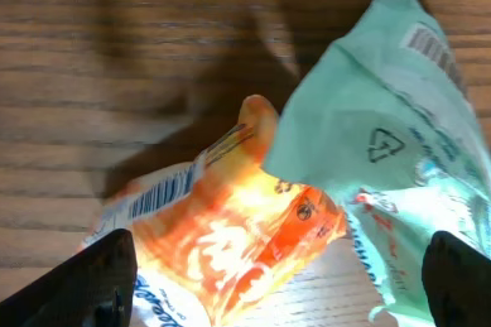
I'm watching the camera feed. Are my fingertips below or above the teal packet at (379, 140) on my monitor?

below

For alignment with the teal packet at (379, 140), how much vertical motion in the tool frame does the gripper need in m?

0.026 metres up

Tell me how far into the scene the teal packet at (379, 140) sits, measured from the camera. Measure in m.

0.091 metres

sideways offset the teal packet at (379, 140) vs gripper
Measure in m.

0.024 metres to the right

